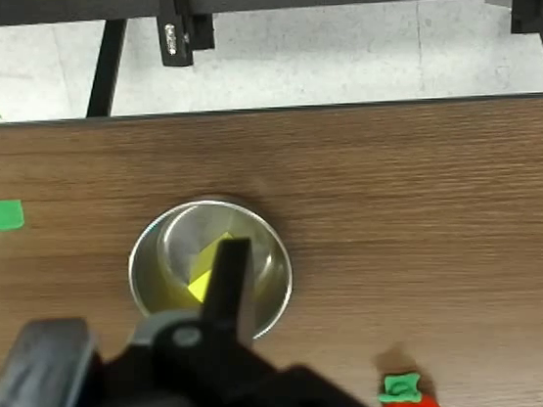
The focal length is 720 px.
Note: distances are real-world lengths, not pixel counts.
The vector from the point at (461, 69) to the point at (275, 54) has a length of 309 millimeters.
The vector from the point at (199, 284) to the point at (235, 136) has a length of 123 millimeters.
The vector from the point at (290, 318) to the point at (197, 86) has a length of 703 millimeters.
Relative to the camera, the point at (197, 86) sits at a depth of 1215 millimeters.
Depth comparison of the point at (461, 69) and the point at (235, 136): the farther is the point at (461, 69).
